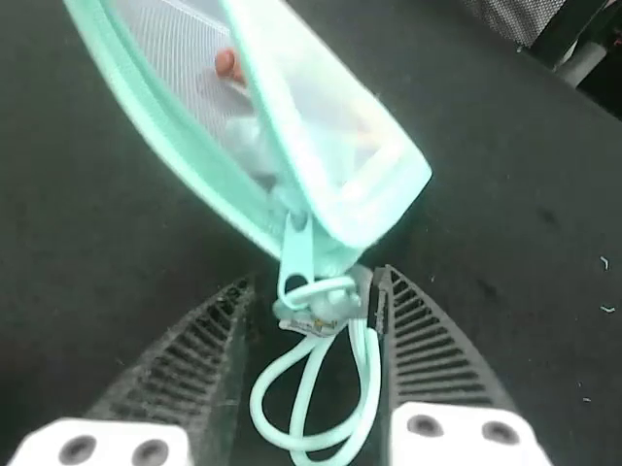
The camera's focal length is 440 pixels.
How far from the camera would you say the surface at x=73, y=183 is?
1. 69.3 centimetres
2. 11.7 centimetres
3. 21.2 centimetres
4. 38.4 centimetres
3. 21.2 centimetres
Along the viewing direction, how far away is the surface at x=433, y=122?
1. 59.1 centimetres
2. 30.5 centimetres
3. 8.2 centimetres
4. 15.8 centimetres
2. 30.5 centimetres
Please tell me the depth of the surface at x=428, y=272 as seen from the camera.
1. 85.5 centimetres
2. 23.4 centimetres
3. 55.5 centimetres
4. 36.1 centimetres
2. 23.4 centimetres
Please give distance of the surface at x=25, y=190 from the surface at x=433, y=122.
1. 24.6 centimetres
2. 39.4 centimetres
1. 24.6 centimetres
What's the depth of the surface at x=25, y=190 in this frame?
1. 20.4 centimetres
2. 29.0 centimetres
1. 20.4 centimetres
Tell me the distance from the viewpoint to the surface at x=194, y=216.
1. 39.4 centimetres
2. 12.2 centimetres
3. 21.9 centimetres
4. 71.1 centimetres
3. 21.9 centimetres
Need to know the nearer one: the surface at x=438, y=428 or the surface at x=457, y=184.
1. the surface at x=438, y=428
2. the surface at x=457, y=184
1. the surface at x=438, y=428
